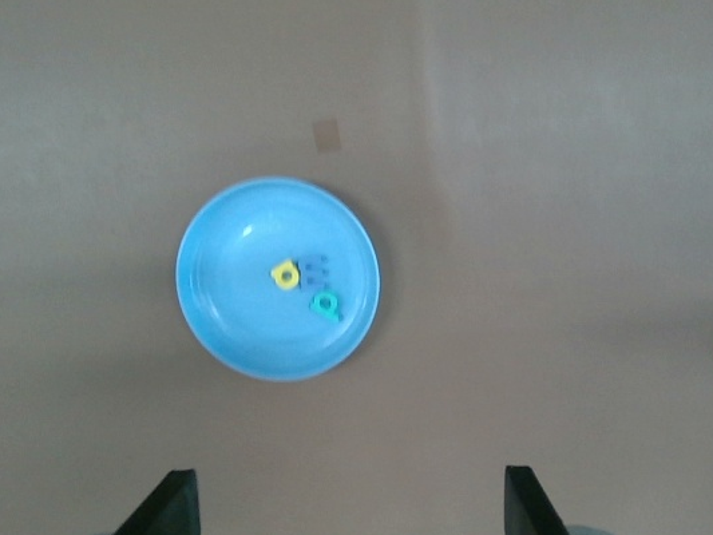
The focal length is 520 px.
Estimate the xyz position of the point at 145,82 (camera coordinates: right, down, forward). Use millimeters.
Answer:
(-201, -177, 509)

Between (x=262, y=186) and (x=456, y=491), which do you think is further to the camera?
(x=456, y=491)

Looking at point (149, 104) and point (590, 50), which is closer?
point (590, 50)

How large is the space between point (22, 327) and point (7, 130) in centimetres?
19.9

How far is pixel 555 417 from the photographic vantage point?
1.758ft

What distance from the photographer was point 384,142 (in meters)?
0.50

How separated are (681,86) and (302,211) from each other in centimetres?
38.1

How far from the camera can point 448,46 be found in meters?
0.48

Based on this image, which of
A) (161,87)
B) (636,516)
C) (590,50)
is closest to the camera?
(590,50)

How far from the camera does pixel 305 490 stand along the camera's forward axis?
56.9cm

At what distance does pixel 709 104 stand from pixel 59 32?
621 mm

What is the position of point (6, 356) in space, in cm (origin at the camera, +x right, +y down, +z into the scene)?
(-37.1, 9.5, 56.5)

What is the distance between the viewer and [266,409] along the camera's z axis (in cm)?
55.6

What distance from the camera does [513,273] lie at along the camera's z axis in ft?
1.69

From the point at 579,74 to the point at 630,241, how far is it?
170 mm

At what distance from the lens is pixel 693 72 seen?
0.47 meters

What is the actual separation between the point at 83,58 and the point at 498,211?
424 millimetres

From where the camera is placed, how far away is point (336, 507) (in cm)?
57.0

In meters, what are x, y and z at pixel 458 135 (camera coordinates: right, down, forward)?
(0.098, -0.127, 0.497)

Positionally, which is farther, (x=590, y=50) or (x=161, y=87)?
(x=161, y=87)

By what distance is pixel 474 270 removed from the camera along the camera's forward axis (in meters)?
0.52

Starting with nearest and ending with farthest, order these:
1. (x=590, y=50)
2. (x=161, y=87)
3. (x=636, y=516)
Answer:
(x=590, y=50) < (x=161, y=87) < (x=636, y=516)

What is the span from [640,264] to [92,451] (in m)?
0.61
